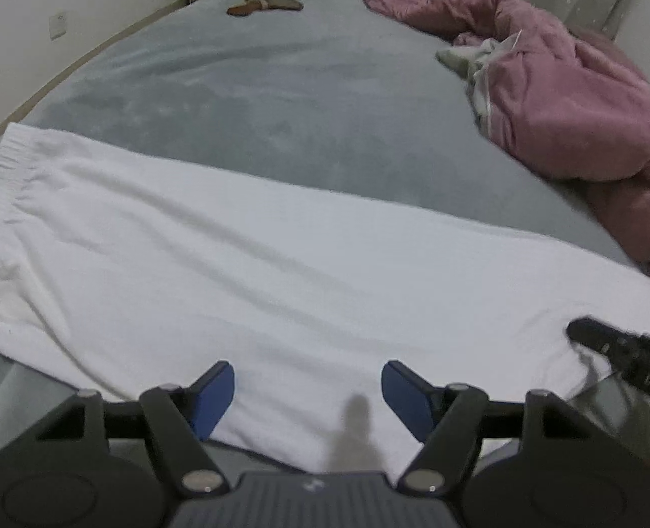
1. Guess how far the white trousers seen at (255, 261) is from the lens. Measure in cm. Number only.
20.0
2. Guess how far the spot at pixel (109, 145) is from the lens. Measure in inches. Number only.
8.1
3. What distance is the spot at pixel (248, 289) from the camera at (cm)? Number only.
18.9
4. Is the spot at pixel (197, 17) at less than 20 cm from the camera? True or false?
False
